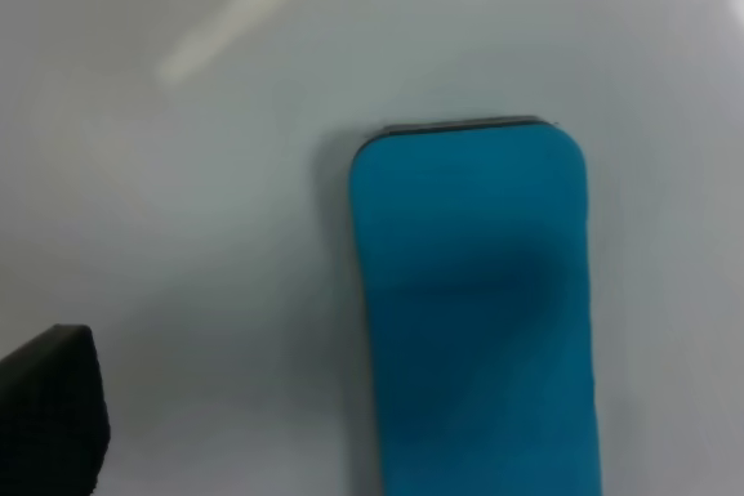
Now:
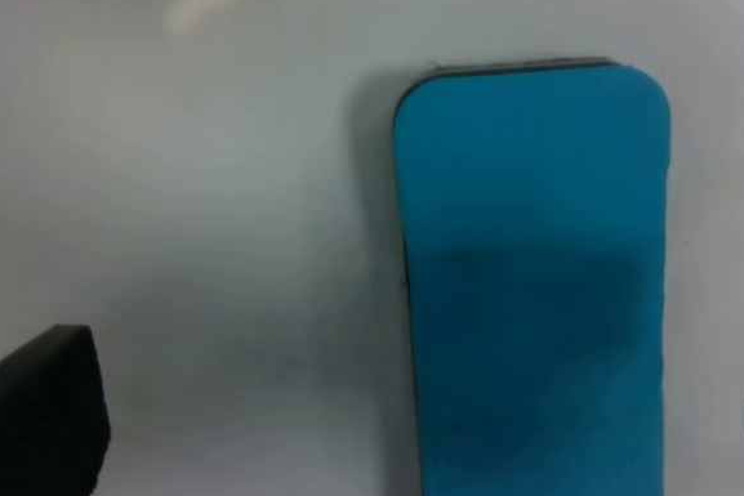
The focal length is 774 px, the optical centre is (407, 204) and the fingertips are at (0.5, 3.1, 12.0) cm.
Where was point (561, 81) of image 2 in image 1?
[493, 138]
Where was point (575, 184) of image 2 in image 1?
[508, 226]
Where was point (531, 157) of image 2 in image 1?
[469, 203]
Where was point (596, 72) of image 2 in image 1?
[523, 130]
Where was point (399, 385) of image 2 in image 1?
[360, 401]
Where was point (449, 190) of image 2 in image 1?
[399, 231]
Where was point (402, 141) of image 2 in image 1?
[358, 189]
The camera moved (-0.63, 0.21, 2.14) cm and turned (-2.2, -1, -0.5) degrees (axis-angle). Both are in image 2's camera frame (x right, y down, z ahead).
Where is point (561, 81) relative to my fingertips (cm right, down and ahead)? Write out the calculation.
Same point in image 1: (493, 138)
Lens distortion: small
With the camera's turn undone = (493, 138) rotated by (2.2, 1, 0.5) degrees = (508, 109)
Disparity in x = 508 - 561 = -53 px
Pixels from centre = 508 - 407 = 101 px
Depth = (focal length * move right - pixels from centre * move ahead) / disparity = (774 * (-0.63) - 101 * 2.14) / (-53) = (-487.62 - 216.14) / (-53) = -703.76 / (-53) = 13.3 cm
Right of the camera = (x - centre x) * depth / focal length = (561 - 407) * 13.3 / 774 = 2.6 cm
Down from the camera = (y - centre y) * depth / focal length = (81 - 204) * 13.3 / 774 = -2.1 cm
Offset = (right, down, depth) - fingertips = (2.6, -2.1, 13.3) - (0.5, 3.1, 12.0) = (2.1, -5.2, 1.3) cm
Would closing now pinch that exact spot? no
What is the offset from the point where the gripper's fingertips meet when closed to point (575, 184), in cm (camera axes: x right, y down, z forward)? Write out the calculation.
Same point in image 1: (508, 226)
Lens distortion: small
With the camera's turn undone = (508, 226) rotated by (2.2, 1, 0.5) degrees = (522, 197)
Disparity in x = 522 - 575 = -53 px
Pixels from centre = 522 - 407 = 115 px
Depth = (focal length * move right - pixels from centre * move ahead) / disparity = (774 * (-0.63) - 115 * 2.14) / (-53) = (-487.62 - 246.1) / (-53) = -733.72 / (-53) = 13.8 cm
Right of the camera = (x - centre x) * depth / focal length = (575 - 407) * 13.8 / 774 = 3.0 cm
Down from the camera = (y - centre y) * depth / focal length = (184 - 204) * 13.8 / 774 = -0.4 cm
Offset = (right, down, depth) - fingertips = (3.0, -0.4, 13.8) - (0.5, 3.1, 12.0) = (2.5, -3.5, 1.8) cm
Would closing now pinch that exact spot? no
